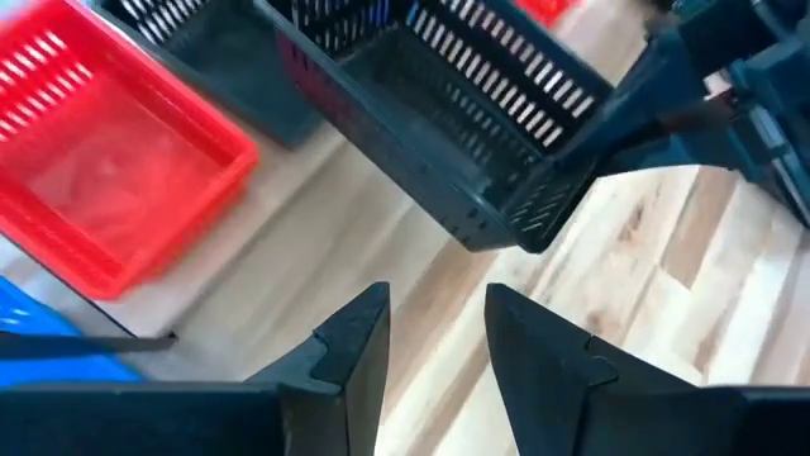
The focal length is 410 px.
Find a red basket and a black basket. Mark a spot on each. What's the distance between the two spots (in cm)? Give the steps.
Red basket: at (128, 162), depth ≈ 27.6 cm
Black basket: at (209, 38), depth ≈ 31.8 cm
Gap across the image ≈ 11.0 cm
Depth gap = 31.8 - 27.6 = 4.2 cm
Total distance = √(gap across the image² + depth gap²) = √(11.0² + 4.2²) = 11.8 cm
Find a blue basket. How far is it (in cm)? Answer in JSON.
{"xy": [29, 318], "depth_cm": 28.0}
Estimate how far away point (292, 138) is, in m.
0.31
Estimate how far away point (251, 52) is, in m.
0.32
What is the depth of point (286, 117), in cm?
31.3
